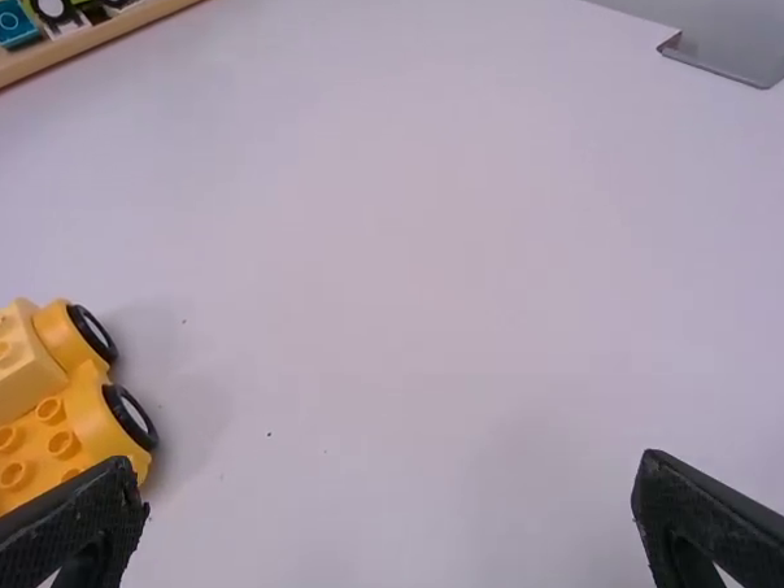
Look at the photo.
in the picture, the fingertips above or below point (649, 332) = below
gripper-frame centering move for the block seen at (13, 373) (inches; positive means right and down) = -4.8, 0.9
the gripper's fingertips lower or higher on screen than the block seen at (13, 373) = lower
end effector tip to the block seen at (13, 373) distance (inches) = 5.6
